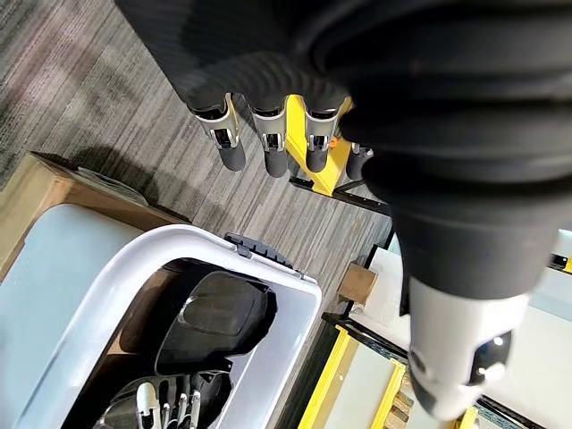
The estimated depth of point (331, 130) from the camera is 6 in.
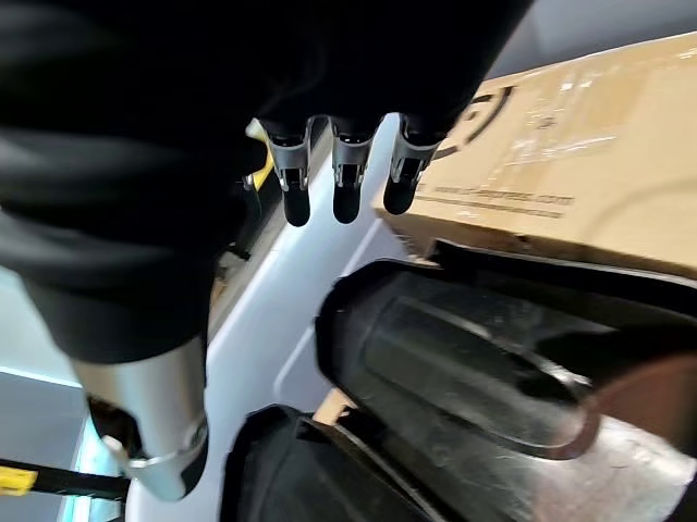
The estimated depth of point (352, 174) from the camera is 6 in.
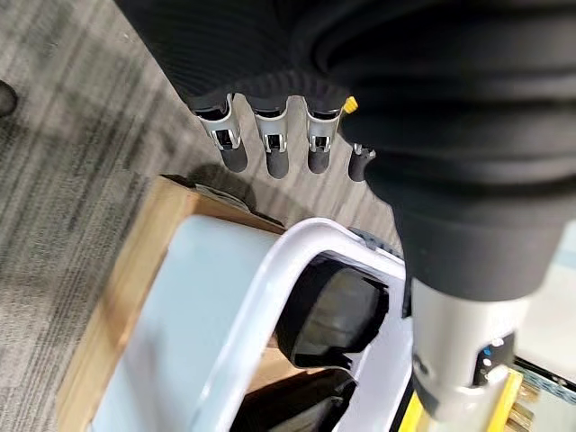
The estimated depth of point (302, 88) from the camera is 3 in.
